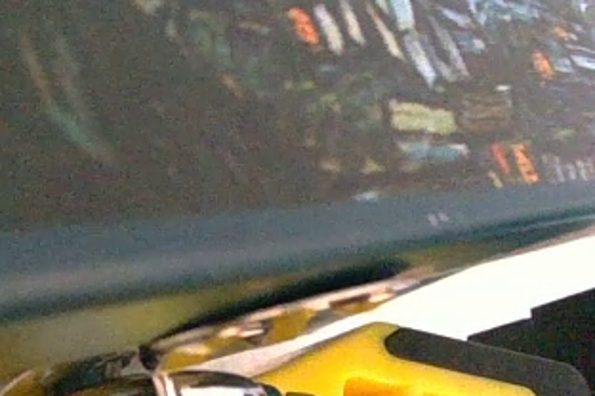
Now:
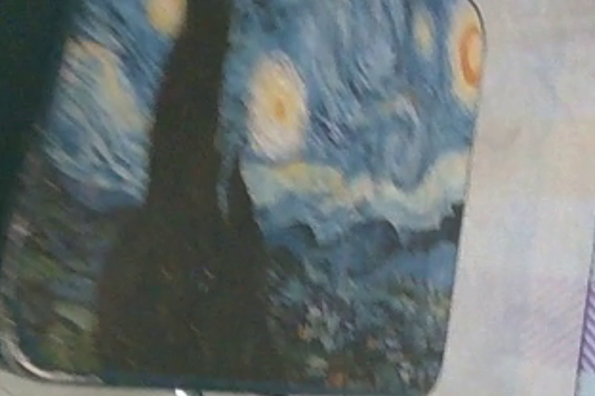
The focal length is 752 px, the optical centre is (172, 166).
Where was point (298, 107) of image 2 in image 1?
out of view
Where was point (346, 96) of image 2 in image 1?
out of view
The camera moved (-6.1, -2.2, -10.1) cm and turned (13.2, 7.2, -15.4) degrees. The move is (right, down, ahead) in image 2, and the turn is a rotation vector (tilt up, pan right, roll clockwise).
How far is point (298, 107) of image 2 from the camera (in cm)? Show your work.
Same point in image 1: out of view, so can't triangulate
Depth by eye ≈ 16.8 cm
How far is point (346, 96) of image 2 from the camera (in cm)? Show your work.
Same point in image 1: out of view, so can't triangulate
Depth by eye ≈ 18.3 cm
